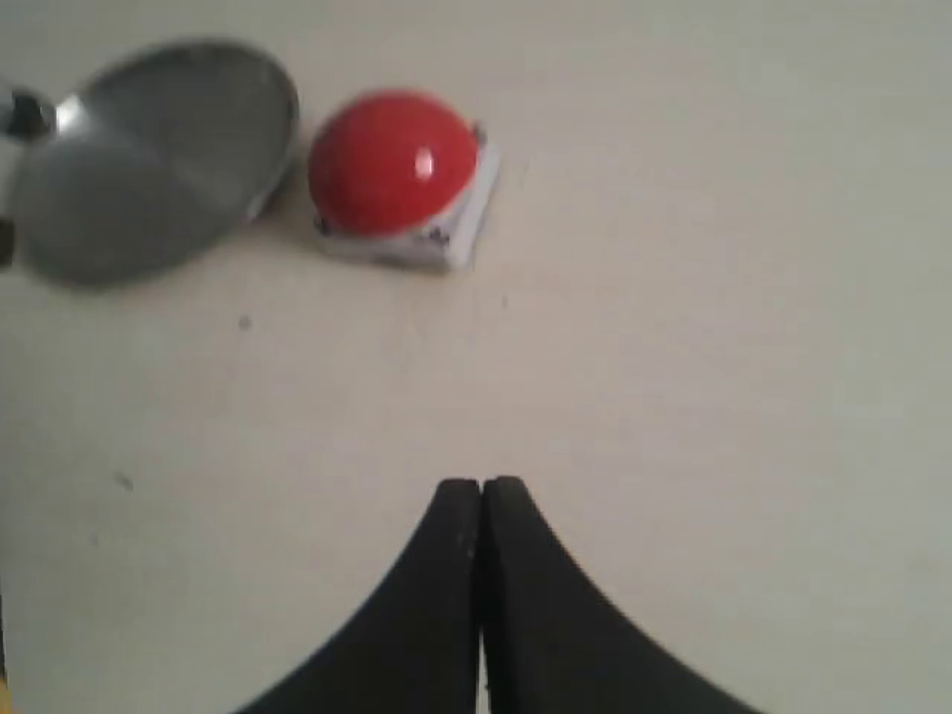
lateral and vertical TCP move to the red button	Left by 36 millimeters / up by 28 millimeters.
end effector to the red button axial	259 millimeters.
